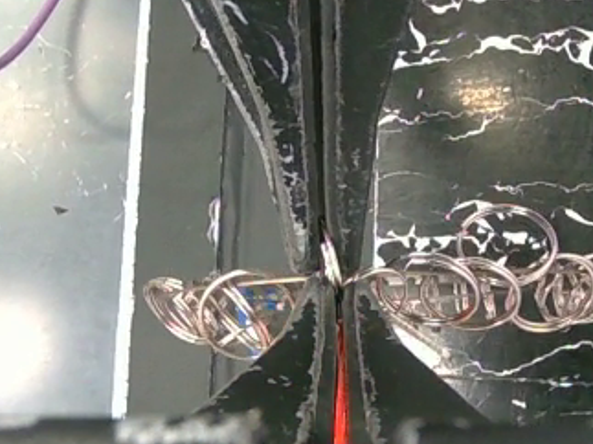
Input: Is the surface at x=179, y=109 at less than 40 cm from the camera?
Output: no
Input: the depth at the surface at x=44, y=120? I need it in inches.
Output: approx. 20.7 in
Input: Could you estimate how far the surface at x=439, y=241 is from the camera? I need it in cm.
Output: approx. 44.6 cm
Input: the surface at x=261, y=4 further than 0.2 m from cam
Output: no
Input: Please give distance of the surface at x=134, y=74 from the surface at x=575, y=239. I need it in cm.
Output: approx. 31.7 cm
